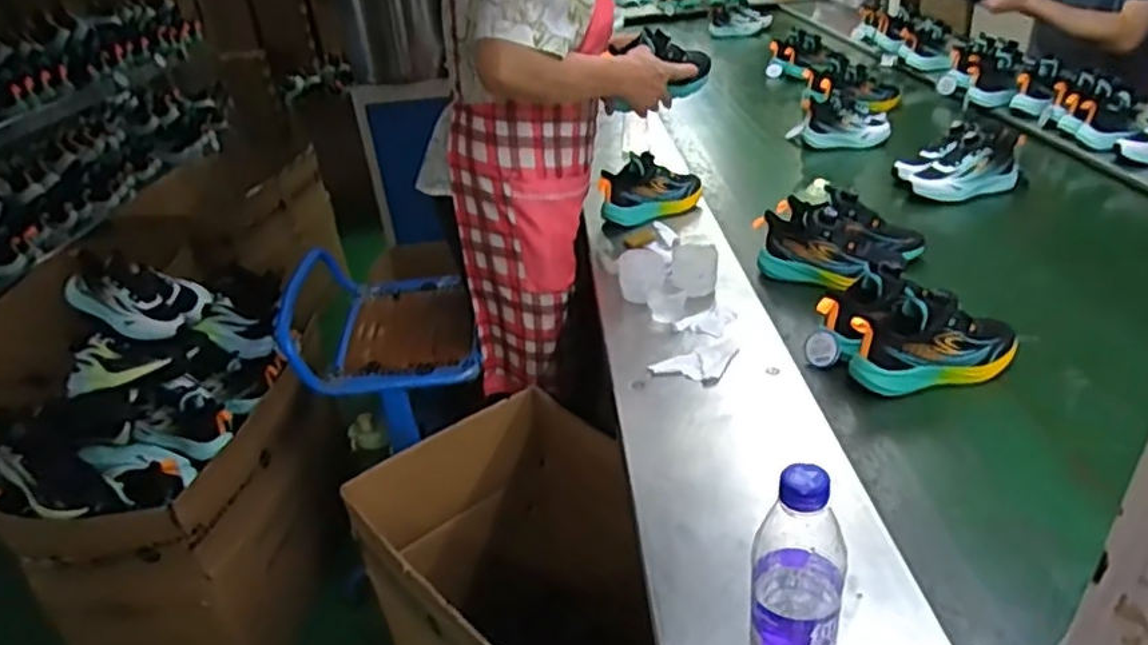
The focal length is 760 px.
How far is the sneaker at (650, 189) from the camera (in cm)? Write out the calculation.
Edge pixels: (600, 189), (702, 189)
Real size across the line of sight ≈ 18.9 cm
Apparent size = 702 - 600 = 102 px
Depth = focal length · real size / apparent size = 760 · 18.9 / 102 = 140.8 cm
